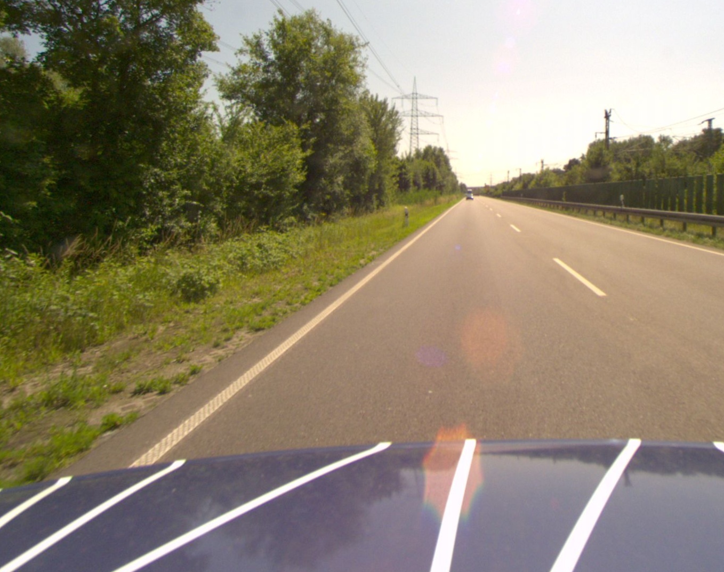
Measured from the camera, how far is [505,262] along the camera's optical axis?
11.0 meters

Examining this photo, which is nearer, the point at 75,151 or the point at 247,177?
the point at 75,151

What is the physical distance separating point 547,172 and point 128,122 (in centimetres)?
6083

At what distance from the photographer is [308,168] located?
2351 cm

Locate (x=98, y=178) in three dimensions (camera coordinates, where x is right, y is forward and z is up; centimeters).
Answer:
(-542, 1166, 238)

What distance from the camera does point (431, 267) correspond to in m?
11.0

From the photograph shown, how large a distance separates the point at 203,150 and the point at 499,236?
32.5ft

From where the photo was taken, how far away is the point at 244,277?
33.6 feet

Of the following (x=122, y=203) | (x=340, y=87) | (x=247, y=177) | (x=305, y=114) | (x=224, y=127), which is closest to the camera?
(x=122, y=203)

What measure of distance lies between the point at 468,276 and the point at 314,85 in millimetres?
16306

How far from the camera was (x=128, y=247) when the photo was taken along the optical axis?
470 inches

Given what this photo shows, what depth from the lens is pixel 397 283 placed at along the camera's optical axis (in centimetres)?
935

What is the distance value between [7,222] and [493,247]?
10634 mm

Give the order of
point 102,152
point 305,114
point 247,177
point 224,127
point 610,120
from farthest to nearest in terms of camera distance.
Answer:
point 610,120
point 305,114
point 247,177
point 224,127
point 102,152

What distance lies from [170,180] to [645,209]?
1666 cm

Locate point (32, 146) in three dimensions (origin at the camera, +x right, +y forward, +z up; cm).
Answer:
(-537, 933, 243)

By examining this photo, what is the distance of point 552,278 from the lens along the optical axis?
8.74 metres

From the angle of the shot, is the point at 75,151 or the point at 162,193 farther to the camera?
the point at 162,193

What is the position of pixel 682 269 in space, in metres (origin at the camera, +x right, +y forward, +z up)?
(6.53, 8.86, 0.22)

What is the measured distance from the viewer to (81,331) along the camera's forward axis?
6.29 meters

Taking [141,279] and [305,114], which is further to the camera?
[305,114]

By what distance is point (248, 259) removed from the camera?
10.4 metres

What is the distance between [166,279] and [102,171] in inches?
179
